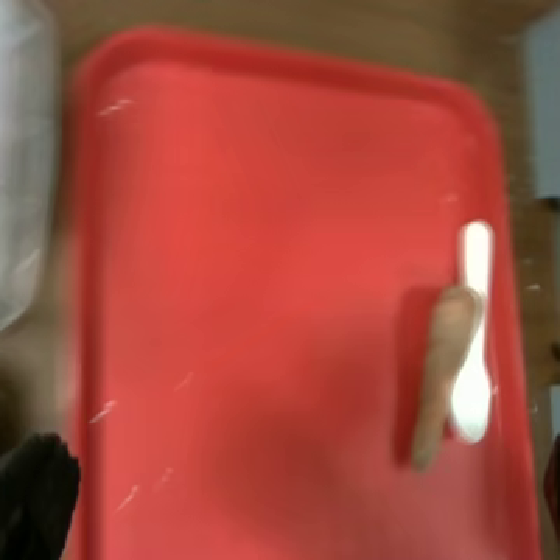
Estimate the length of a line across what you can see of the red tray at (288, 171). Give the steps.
Real span ≈ 29.5 cm
Edges: (76, 294), (514, 294)
Span in the image = 514 - 76 = 438 px
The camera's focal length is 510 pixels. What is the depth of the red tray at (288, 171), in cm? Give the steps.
Depth = focal length × real span / span in the image = 510 × 29.5 / 438 = 34.3 cm
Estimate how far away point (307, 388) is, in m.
0.319
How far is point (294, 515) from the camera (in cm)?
30.4
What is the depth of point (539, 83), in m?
0.425
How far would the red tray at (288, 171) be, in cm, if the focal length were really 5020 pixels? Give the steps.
Depth = focal length × real span / span in the image = 5020 × 29.5 / 438 = 338.1 cm
